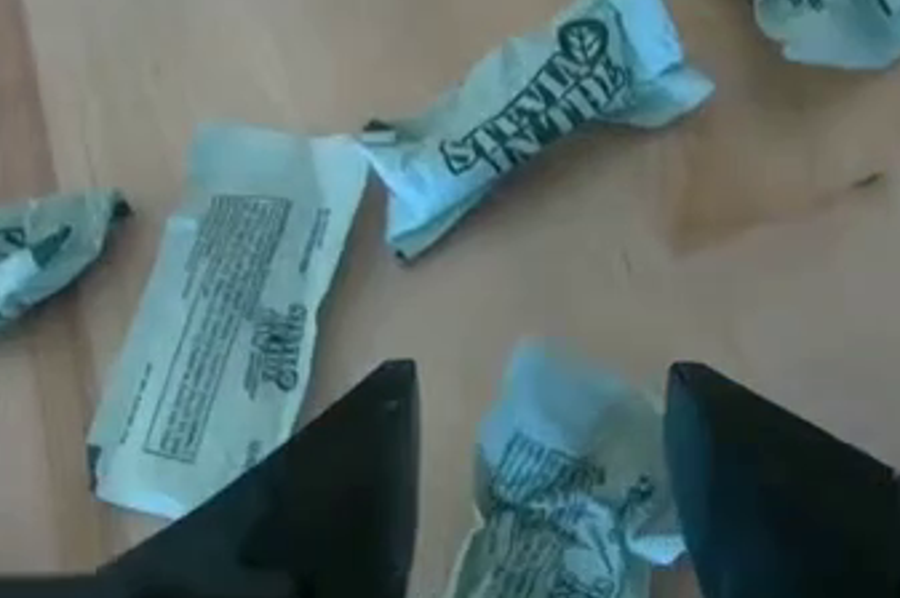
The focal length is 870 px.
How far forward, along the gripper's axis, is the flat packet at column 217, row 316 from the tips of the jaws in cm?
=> 2.2 centimeters
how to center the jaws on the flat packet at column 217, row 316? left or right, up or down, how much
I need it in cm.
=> 4.8 centimeters left / 0.1 centimeters up
